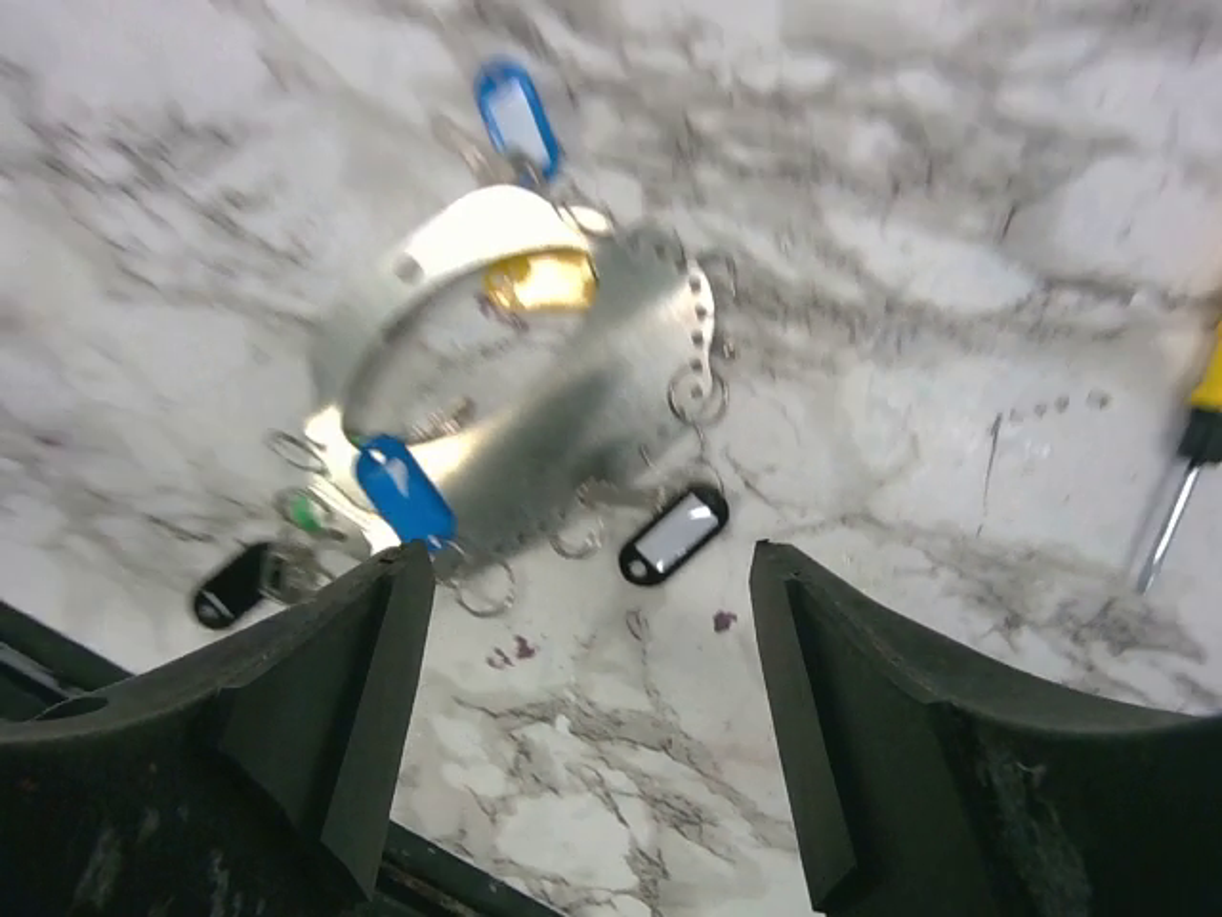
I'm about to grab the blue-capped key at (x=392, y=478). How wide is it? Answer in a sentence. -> I'd say 2.3 centimetres.
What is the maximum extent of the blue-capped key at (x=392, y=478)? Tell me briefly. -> Roughly 4.8 centimetres at its longest.
